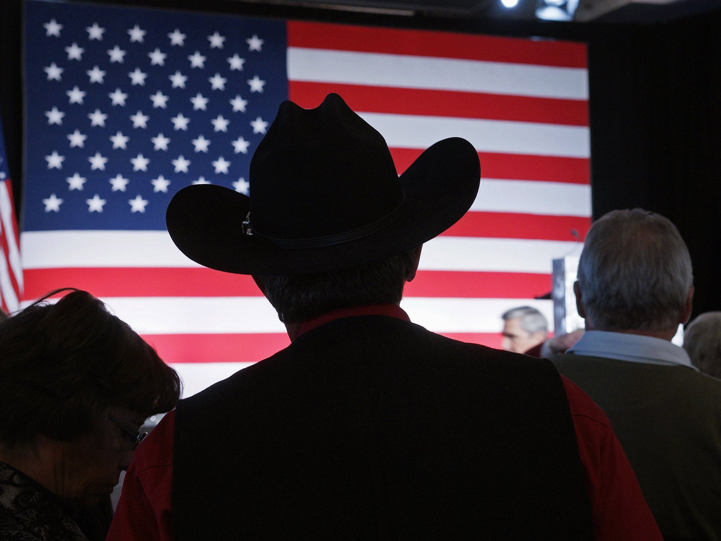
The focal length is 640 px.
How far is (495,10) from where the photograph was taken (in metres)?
4.00

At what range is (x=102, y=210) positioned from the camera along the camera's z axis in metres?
3.28

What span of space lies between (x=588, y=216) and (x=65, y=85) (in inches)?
121

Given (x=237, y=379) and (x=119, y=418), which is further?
(x=119, y=418)

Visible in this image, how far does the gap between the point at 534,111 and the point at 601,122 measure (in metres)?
0.58

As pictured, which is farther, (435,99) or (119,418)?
(435,99)

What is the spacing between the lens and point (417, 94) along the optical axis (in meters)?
3.75

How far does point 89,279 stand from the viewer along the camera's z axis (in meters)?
3.24

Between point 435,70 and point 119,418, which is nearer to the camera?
point 119,418

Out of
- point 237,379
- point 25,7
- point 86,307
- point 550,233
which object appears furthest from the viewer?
point 550,233

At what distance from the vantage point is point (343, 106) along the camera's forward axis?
0.89 m

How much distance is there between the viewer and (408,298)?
358cm

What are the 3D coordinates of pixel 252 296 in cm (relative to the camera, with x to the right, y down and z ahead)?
(-58, 14, 343)

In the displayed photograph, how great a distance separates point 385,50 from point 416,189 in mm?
2995

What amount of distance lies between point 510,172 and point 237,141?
161 cm

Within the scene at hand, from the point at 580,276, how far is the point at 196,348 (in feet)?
7.96

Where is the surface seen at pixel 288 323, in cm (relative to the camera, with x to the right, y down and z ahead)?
(-9, 6, 76)

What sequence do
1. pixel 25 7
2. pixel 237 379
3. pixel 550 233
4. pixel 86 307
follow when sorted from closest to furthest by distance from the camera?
pixel 237 379 → pixel 86 307 → pixel 25 7 → pixel 550 233

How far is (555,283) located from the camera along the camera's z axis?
9.25 feet

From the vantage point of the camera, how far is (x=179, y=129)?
11.3ft

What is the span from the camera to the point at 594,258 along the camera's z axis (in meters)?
1.25

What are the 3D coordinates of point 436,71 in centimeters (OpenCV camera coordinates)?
(45, -117, 377)

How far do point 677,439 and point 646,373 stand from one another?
0.12m
